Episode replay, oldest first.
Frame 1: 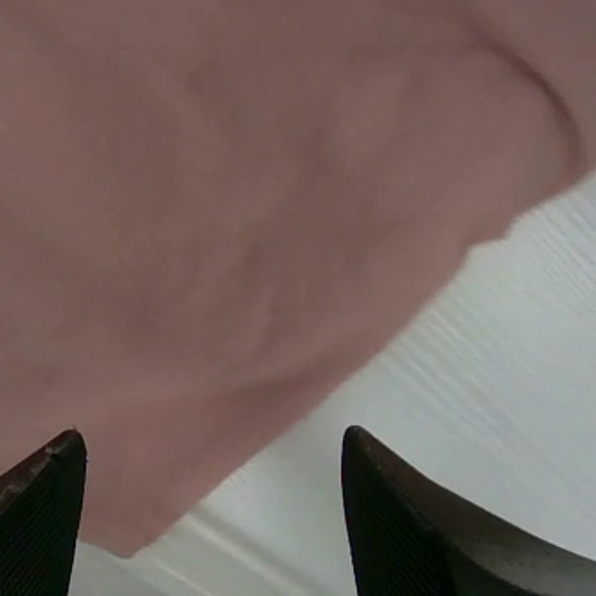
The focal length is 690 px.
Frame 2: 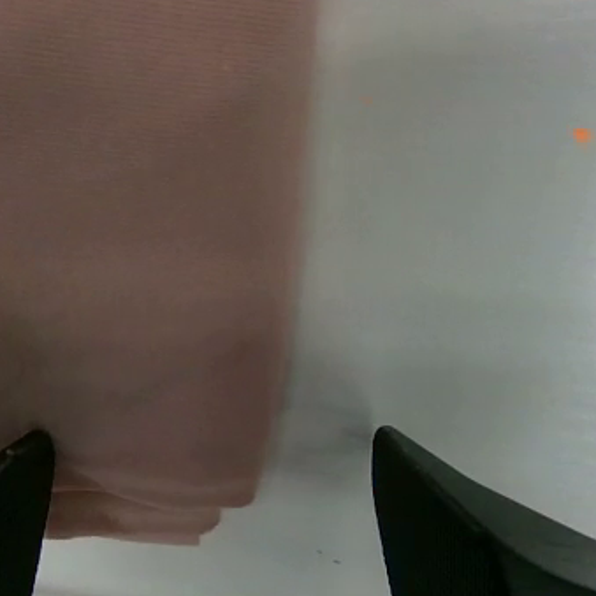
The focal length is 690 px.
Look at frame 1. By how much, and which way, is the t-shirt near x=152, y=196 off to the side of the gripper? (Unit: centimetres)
Left: 2.3 centimeters

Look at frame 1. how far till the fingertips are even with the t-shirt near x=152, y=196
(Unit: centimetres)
14.7 centimeters

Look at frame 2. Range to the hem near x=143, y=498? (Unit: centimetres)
16.1 centimeters

